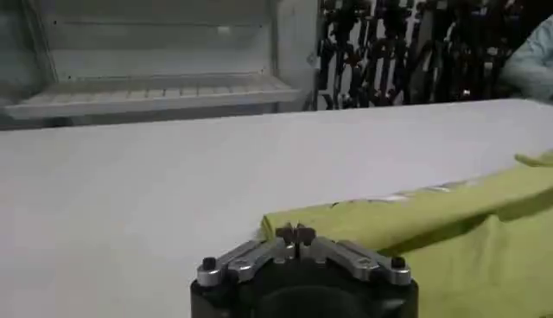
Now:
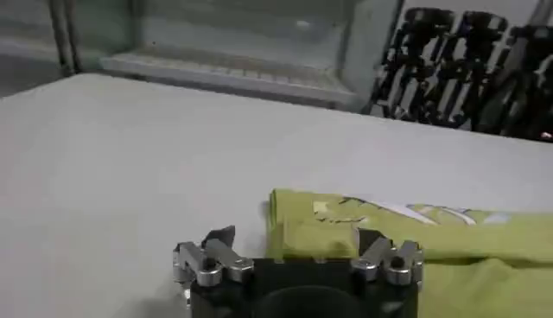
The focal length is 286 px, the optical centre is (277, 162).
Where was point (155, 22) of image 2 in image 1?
[65, 55]
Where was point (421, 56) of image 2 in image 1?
[349, 42]
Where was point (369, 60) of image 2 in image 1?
[302, 54]
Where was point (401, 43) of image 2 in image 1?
[328, 33]
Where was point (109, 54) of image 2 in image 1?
[16, 101]
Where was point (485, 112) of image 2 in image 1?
[412, 82]
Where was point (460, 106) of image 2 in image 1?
[391, 81]
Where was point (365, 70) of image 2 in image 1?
[301, 65]
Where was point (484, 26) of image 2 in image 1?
[395, 5]
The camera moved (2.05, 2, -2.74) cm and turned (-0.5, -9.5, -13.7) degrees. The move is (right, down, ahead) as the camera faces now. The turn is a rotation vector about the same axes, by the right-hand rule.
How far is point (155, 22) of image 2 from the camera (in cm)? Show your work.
Same point in image 1: (65, 55)
Lens distortion: small
Corrected for the turn = (65, 55) rotated by (0.5, 9.5, 13.7) degrees = (158, 24)
Shift in x = 158 - 155 = 3 px, too small to triangulate
Depth: about 123.3 cm
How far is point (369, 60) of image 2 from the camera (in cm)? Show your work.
Same point in image 1: (302, 54)
Lens distortion: small
Corrected for the turn = (302, 54) rotated by (0.5, 9.5, 13.7) degrees = (377, 62)
Shift in x = 377 - 369 = 8 px, too small to triangulate
Depth: about 100.1 cm
